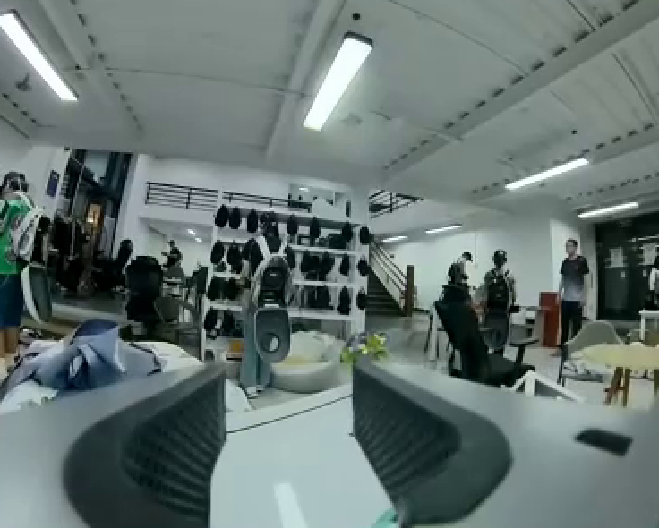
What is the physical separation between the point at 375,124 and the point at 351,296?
2.102 metres

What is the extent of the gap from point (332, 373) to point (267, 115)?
9.220 ft

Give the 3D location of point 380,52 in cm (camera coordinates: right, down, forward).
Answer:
(46.5, -168.9, 182.0)

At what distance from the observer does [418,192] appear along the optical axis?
439.3 centimetres

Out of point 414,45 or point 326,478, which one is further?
point 414,45

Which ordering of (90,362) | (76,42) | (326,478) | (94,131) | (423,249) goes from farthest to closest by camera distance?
(423,249) → (94,131) → (76,42) → (90,362) → (326,478)

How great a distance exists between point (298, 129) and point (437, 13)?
2.046m

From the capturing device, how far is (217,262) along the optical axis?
2.795 m

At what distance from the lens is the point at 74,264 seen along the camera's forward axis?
12.352 feet

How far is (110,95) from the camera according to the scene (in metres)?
1.938

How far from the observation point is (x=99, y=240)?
4127 mm

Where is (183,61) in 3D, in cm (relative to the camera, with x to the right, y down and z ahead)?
(-126.6, -180.5, 180.1)

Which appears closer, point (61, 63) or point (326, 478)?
point (326, 478)

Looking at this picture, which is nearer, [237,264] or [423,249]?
[237,264]

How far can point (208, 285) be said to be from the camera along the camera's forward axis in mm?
2755

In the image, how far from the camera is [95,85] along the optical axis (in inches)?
66.29

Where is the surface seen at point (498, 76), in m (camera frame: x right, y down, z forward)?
(1.567, -1.609, 1.919)

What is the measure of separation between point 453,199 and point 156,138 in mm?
4880

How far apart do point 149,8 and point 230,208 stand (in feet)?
6.816

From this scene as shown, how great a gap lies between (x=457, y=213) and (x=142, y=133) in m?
5.484

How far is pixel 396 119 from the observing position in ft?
8.738

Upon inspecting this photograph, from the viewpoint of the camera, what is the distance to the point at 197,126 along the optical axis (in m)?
2.895

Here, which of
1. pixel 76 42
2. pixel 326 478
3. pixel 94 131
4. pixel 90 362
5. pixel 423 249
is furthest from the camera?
pixel 423 249
